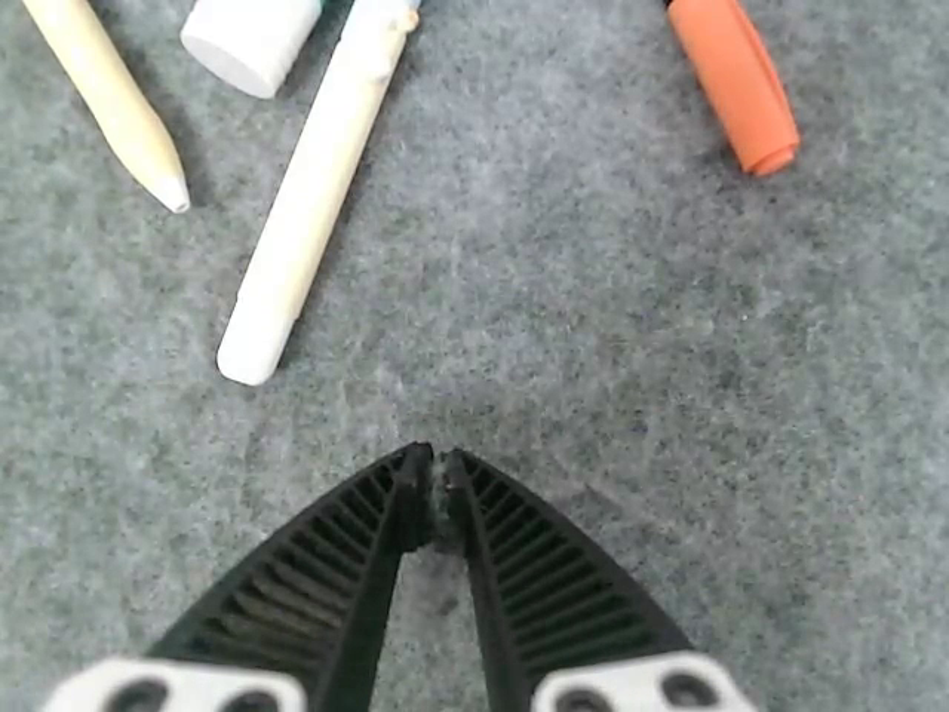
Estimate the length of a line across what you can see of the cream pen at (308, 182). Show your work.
Physical size: about 1.3 cm
Endpoints: (285, 173), (344, 197)
Apparent size = sqrt((344 - 285)^2 + (197 - 173)^2) = 64 px
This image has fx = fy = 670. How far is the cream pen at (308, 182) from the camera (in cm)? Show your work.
Distance = focal length * physical size / apparent size = 670 * 1.3 / 64 = 13.6 cm
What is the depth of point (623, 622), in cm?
8.7
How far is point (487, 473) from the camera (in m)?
0.121
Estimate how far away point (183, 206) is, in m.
0.138
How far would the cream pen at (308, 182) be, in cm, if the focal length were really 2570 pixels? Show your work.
Distance = focal length * physical size / apparent size = 2570 * 1.3 / 64 = 52.2 cm
